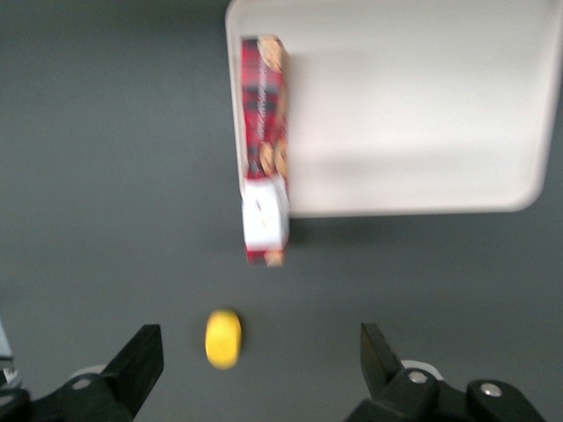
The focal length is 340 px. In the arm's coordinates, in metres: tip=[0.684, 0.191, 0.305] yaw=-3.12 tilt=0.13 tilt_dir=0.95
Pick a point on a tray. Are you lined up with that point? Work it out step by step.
Tray: pixel (422, 115)
Spot straight below the gripper: (288, 202)
Gap right in the image ~ 0.163 m
Gap up in the image ~ 0.099 m
Image right, in the arm's axes = (cos(yaw), sin(yaw)) = (cos(-3.12), sin(-3.12)) = (-1.000, -0.022)
Image up, in the arm's axes = (-sin(yaw), cos(yaw)) = (0.022, -1.000)
Move = gap right * image right + gap up * image up = 0.163 * (-1.000, -0.022) + 0.099 * (0.022, -1.000) = (-0.161, -0.103) m
Goal = tip + move = (0.684, 0.191) + (-0.161, -0.103) = (0.523, 0.088) m
Distance to move = sqrt((-0.161)**2 + (-0.103)**2) = 0.191 m
Lined up (within 0.02 m)? 0.191 >= 0.02, so no
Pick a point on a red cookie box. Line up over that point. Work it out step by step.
Red cookie box: pixel (266, 149)
Spot straight below the gripper: (288, 202)
Gap right in the image ~ -0.023 m
Gap up in the image ~ 0.065 m
Image right, in the arm's axes = (cos(yaw), sin(yaw)) = (cos(-3.12), sin(-3.12)) = (-1.000, -0.022)
Image up, in the arm's axes = (-sin(yaw), cos(yaw)) = (0.022, -1.000)
Move = gap right * image right + gap up * image up = -0.023 * (-1.000, -0.022) + 0.065 * (0.022, -1.000) = (0.024, -0.064) m
Goal = tip + move = (0.684, 0.191) + (0.024, -0.064) = (0.708, 0.127) m
Distance to move = sqrt(0.024**2 + (-0.064)**2) = 0.068 m
Lined up before the move (within 0.02 m)? 0.068 >= 0.02, so no
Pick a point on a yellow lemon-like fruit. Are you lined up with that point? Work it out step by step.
Yellow lemon-like fruit: pixel (223, 339)
Spot straight below the gripper: (288, 202)
Gap right in the image ~ -0.096 m
Gap up in the image ~ -0.207 m
Image right, in the arm's axes = (cos(yaw), sin(yaw)) = (cos(-3.12), sin(-3.12)) = (-1.000, -0.022)
Image up, in the arm's axes = (-sin(yaw), cos(yaw)) = (0.022, -1.000)
Move = gap right * image right + gap up * image up = -0.096 * (-1.000, -0.022) + (-0.207) * (0.022, -1.000) = (0.091, 0.209) m
Goal = tip + move = (0.684, 0.191) + (0.091, 0.209) = (0.775, 0.400) m
Distance to move = sqrt(0.091**2 + 0.209**2) = 0.228 m
Lined up (within 0.02 m)? 0.228 >= 0.02, so no
